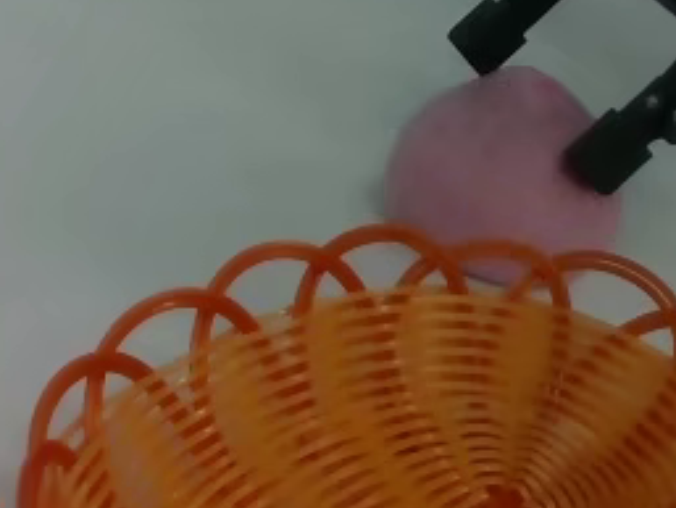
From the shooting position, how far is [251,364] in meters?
0.325

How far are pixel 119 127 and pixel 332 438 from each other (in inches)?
6.56

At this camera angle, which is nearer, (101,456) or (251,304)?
(101,456)

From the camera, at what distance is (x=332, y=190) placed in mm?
462

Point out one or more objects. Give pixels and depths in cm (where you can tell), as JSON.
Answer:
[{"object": "basket", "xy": [67, 409]}, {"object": "peach", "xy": [480, 153], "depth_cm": 41.8}]

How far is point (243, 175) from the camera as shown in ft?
1.503

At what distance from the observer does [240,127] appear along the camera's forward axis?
48.6 cm

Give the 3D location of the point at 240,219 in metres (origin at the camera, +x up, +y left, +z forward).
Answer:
(0.009, 0.026, 0.434)

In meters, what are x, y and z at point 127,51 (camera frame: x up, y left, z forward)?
(0.066, 0.069, 0.518)

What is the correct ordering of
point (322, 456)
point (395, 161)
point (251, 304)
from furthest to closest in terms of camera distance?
1. point (395, 161)
2. point (251, 304)
3. point (322, 456)

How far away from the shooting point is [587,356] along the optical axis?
0.356m

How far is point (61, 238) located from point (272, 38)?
0.565 feet

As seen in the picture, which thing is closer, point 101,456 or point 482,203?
point 101,456

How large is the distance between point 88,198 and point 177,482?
138 millimetres

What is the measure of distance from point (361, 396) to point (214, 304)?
0.145 feet

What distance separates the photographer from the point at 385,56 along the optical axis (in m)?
0.562

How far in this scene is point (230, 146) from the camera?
472 mm

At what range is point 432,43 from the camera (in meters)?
0.583
